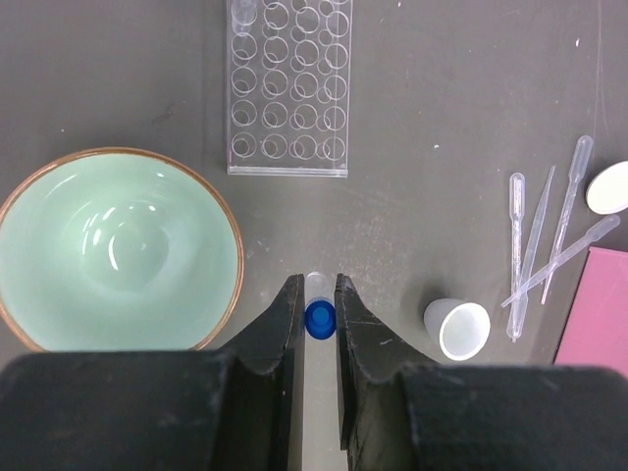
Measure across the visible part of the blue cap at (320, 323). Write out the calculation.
Real size ≈ 1.3 cm
Edges: (320, 299), (320, 339)
Apparent size = 339 − 299 = 40 px
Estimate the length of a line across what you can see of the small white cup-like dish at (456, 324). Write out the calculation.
Real size ≈ 4.8 cm
Edges: (425, 324), (488, 336)
Apparent size = √((488 − 425)² + (336 − 324)²) = 64 px
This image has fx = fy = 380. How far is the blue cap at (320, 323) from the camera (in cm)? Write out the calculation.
Distance from the camera = focal length × real size ÷ apparent size = 380 × 1.3 ÷ 40 = 12.3 cm
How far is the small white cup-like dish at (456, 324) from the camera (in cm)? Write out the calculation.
Distance from the camera = focal length × real size ÷ apparent size = 380 × 4.8 ÷ 64 = 28.5 cm
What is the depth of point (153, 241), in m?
0.237
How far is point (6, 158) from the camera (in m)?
0.226
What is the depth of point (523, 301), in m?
0.340
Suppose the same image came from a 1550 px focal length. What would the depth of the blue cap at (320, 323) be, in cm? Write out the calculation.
Distance from the camera = focal length × real size ÷ apparent size = 1550 × 1.3 ÷ 40 = 50.4 cm
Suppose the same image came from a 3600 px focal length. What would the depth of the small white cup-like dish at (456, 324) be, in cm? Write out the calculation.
Distance from the camera = focal length × real size ÷ apparent size = 3600 × 4.8 ÷ 64 = 270.0 cm
